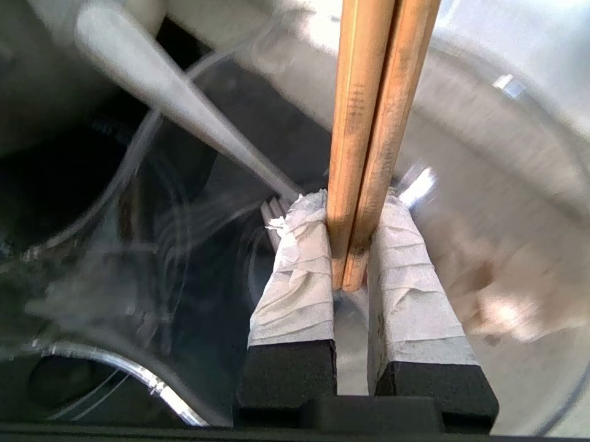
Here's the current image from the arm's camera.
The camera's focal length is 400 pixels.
Prompt: Between the surface at <526, 40> and the surface at <506, 222>, how far is it in inches?
Response: About 4.3 inches

Prompt: Is the distance from the camera to the surface at <203, 40> smaller than the distance from the camera to the surface at <485, 48>? Answer yes or no.
Response: No

Prompt: What is the distance between the surface at <485, 48> and the surface at <557, 151>, measured point to point in inches?
Response: About 3.3 inches

Prompt: Depth estimate for the surface at <506, 222>, please. I need it in inches.
Response: About 9.7 inches

